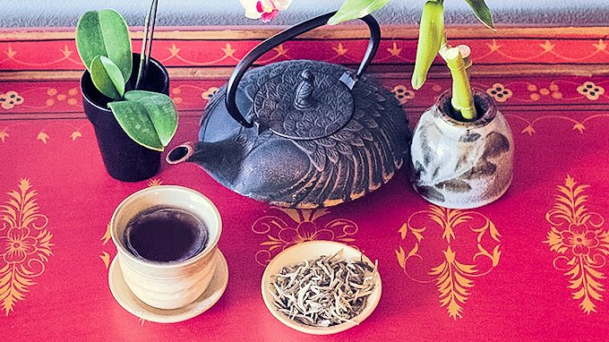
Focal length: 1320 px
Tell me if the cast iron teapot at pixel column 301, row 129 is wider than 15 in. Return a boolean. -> False
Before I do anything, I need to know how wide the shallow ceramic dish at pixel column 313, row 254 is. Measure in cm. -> Probably around 9.1 cm.
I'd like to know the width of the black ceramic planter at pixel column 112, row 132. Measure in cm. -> I'd estimate 6.6 cm.
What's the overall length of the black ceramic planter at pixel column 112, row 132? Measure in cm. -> 10.2 cm, roughly.
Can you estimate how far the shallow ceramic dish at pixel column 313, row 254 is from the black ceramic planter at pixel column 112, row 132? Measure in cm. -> Close to 18.5 cm.
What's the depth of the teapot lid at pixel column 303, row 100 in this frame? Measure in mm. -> 1026 mm or so.
